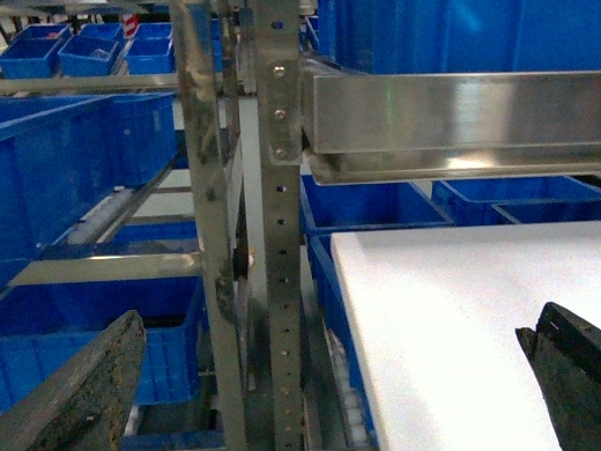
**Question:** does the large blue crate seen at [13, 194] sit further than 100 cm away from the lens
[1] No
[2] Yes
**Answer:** [1]

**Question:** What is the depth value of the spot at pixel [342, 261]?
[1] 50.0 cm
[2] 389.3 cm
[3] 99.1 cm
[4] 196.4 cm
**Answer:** [1]

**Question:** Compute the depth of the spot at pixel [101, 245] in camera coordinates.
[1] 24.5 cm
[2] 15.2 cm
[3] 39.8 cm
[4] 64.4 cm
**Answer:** [4]

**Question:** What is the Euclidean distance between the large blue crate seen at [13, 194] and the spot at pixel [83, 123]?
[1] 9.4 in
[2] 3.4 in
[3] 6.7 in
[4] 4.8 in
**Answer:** [1]

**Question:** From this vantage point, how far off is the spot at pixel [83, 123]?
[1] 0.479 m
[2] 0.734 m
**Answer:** [2]

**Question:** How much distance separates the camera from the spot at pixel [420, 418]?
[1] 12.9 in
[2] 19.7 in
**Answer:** [1]

